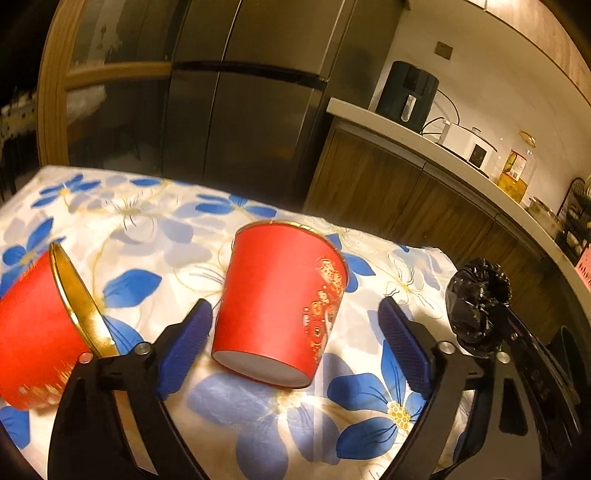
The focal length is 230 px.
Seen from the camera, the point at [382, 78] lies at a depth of 35.9 in.
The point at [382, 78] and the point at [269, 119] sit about 31.6 in from each other.
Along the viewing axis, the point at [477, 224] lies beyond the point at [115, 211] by 14.2 in.
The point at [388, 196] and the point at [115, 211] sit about 27.4 in from each other.
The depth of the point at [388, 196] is 26.3 in.
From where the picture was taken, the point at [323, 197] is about 31.0 in away.
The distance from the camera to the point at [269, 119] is 23.7 in.
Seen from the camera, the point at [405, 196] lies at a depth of 25.2 in.
